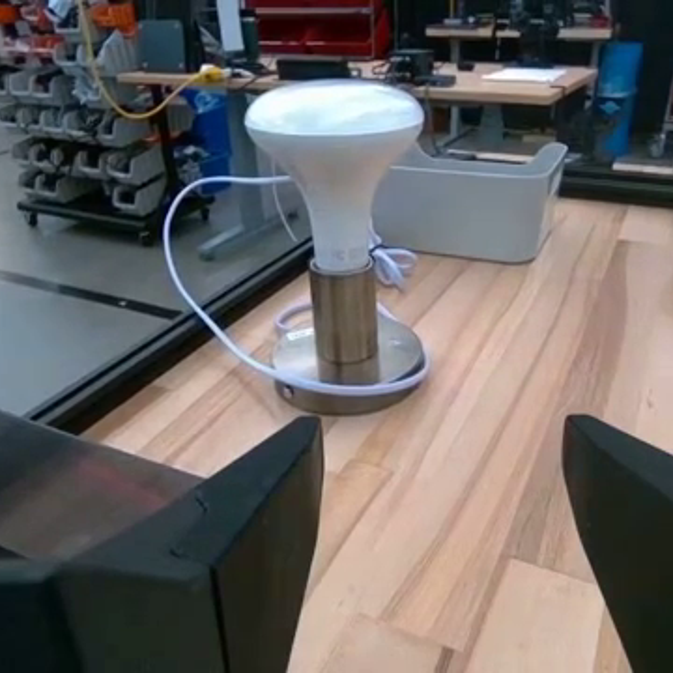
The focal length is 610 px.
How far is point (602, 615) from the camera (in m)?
0.244
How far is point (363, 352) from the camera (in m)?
0.383
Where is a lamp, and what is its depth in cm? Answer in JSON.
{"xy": [333, 128], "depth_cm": 29.2}
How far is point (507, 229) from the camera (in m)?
0.531
